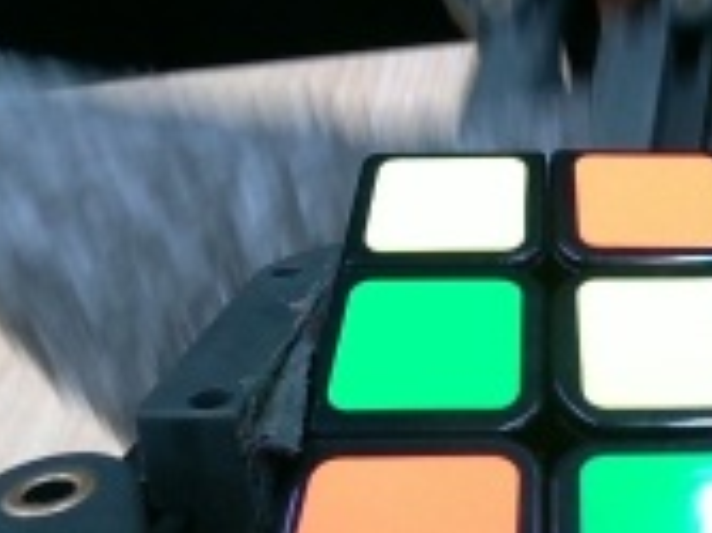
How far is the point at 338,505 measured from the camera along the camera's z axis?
6.7 cm

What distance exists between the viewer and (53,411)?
34.7 cm

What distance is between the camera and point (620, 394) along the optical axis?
0.069 metres

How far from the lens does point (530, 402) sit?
7.0cm

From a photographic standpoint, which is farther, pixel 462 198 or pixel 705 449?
pixel 462 198

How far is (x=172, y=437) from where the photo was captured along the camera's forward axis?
0.245 ft

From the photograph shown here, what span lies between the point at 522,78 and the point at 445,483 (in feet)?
0.266

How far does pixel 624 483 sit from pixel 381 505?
1.8 cm

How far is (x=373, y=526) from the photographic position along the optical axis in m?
0.065

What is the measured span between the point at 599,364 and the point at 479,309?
12 millimetres

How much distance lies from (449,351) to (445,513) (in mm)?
15

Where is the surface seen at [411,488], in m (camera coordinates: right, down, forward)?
(0.004, 0.016, 0.067)

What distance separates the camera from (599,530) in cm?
6.2

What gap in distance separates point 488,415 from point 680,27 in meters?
0.079

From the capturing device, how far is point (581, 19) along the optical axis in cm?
16.8

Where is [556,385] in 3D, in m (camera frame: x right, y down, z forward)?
(0.015, 0.009, 0.070)

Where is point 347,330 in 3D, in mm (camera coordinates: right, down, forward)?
(0, 5, 79)

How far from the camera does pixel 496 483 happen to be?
6.6cm
